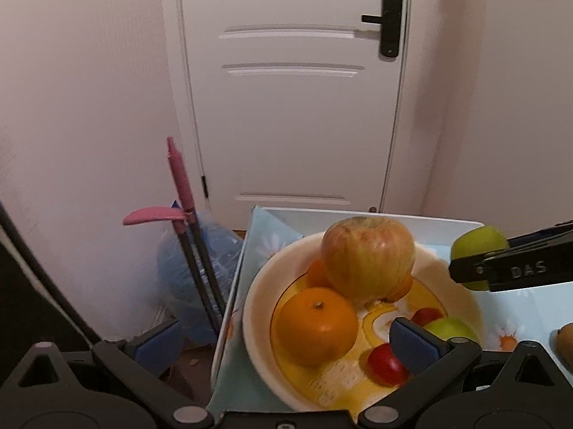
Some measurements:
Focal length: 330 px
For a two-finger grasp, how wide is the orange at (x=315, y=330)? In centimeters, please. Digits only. 6
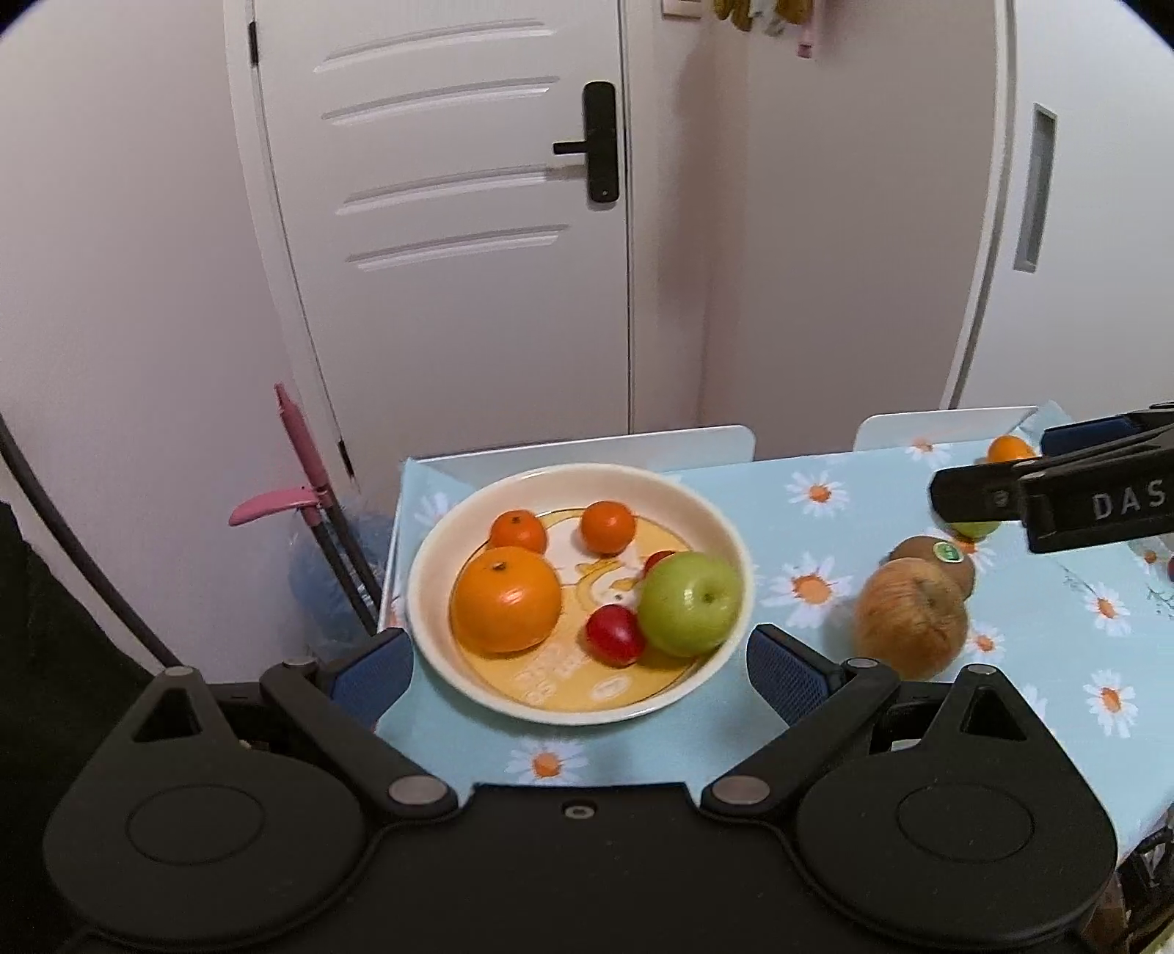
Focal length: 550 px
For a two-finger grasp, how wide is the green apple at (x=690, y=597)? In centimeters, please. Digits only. 5
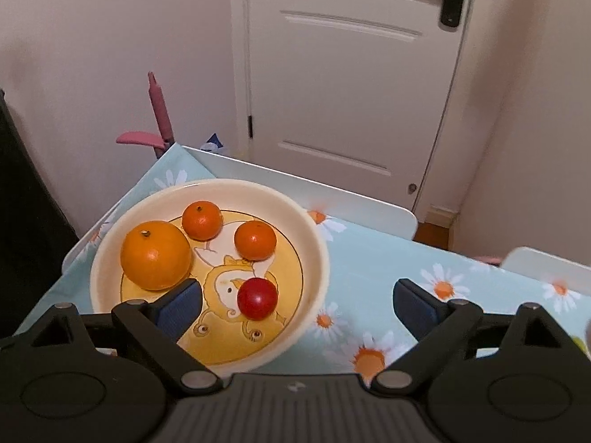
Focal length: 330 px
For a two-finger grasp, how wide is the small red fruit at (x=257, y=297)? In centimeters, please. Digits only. 3
